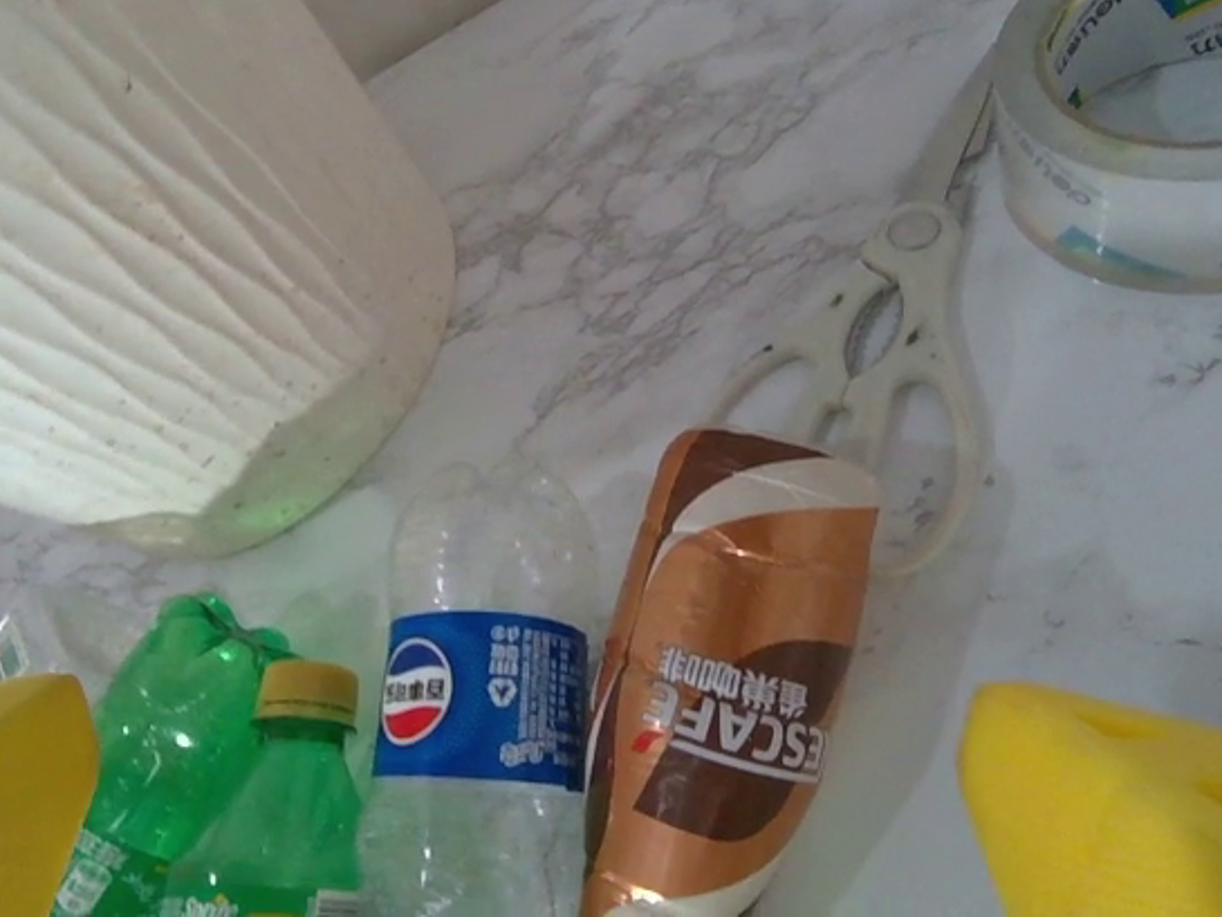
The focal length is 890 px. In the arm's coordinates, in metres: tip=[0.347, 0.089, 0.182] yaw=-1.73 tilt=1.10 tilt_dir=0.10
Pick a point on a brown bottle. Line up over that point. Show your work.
Brown bottle: at (736, 671)
Spot straight below the gripper: (847, 879)
Error right in the picture ~ -0.005 m
Error up in the picture ~ 0.037 m
Picture right, in the arm's axes = (cos(yaw), sin(yaw)) = (cos(-1.73), sin(-1.73)) = (-0.159, -0.987)
Picture up, in the arm's axes = (-sin(yaw), cos(yaw)) = (0.987, -0.159)
Move = error right * picture right + error up * picture up = -0.005 * (-0.159, -0.987) + 0.037 * (0.987, -0.159) = (0.037, -0.001) m
Target = tip + move = (0.347, 0.089) + (0.037, -0.001) = (0.384, 0.088) m
Length of the move = sqrt(0.037**2 + (-0.001)**2) = 0.037 m
Lined up to begin with (within 0.02 m)? 0.037 >= 0.02, so no
